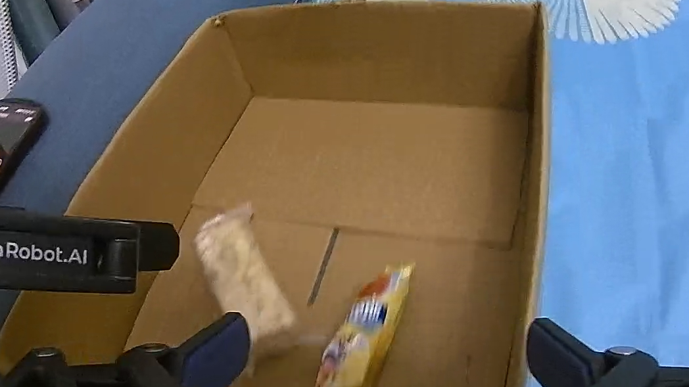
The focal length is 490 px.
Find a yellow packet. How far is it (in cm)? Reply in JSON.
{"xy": [359, 345], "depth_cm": 27.1}
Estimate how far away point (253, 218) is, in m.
0.376
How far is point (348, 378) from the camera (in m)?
0.258
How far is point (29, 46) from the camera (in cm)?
66.6
